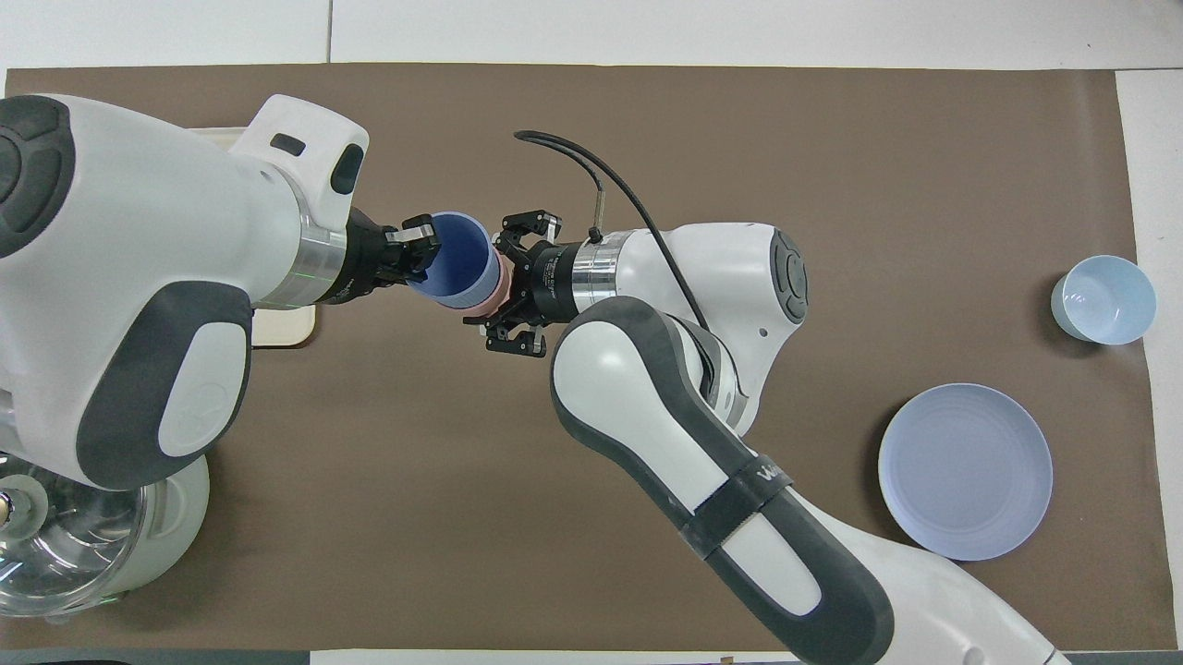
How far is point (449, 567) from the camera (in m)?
0.820
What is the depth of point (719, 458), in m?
0.351
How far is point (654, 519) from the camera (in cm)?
83.0
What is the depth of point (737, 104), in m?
0.892
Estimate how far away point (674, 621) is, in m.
0.815
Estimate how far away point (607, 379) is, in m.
0.382
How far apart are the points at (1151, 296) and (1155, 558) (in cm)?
33.9
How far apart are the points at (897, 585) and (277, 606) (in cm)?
77.5
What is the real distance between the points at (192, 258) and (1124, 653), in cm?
110.2
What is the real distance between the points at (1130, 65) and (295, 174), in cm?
111.9
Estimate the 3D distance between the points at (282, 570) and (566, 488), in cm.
37.8
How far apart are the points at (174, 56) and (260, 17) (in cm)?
13.6
